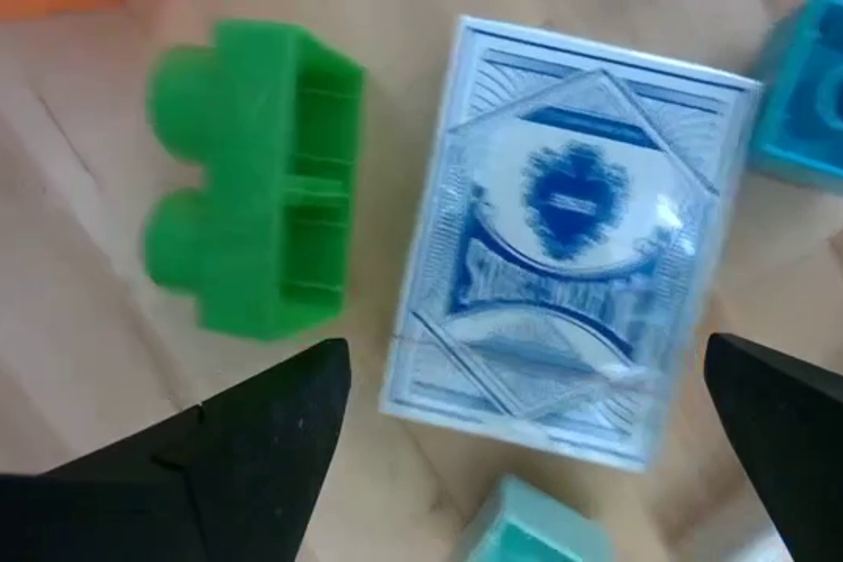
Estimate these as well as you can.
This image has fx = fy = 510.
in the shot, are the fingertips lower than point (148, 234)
yes
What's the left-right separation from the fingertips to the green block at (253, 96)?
0.057 meters to the left
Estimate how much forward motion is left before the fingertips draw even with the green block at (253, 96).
0.009 meters
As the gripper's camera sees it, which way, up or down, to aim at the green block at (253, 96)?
up
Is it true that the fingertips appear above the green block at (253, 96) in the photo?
no
